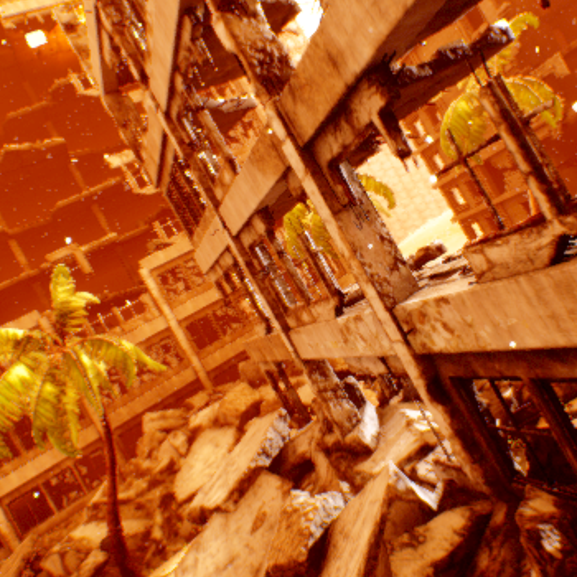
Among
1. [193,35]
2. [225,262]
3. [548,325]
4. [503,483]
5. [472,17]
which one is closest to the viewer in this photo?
[548,325]

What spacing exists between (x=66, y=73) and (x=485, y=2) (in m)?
27.2

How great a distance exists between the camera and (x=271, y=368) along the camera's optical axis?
15397 mm

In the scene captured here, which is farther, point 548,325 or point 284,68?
point 284,68

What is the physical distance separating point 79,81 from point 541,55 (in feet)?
93.8

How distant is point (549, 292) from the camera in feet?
13.4

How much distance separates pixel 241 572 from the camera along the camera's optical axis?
11000 mm

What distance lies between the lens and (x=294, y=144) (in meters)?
6.62

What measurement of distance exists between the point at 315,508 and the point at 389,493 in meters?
2.01

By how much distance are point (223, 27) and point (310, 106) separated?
6.10ft

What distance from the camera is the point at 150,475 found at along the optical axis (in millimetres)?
21311

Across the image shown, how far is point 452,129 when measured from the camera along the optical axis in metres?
22.6

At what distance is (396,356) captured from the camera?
296 inches

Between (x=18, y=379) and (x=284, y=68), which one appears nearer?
(x=284, y=68)

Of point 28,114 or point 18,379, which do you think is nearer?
point 18,379

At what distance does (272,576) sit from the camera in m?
8.88

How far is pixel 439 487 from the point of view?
7.58 metres

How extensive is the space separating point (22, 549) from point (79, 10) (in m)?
27.0

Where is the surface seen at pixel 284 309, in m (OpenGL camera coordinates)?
(-0.02, -0.40, -11.30)

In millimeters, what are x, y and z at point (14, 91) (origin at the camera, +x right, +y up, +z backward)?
(-17400, 12810, -35074)

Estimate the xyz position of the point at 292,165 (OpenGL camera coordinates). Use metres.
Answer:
(0.09, 1.65, -6.94)

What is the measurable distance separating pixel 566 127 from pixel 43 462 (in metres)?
32.8

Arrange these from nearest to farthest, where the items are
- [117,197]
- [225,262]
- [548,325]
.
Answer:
[548,325] → [225,262] → [117,197]
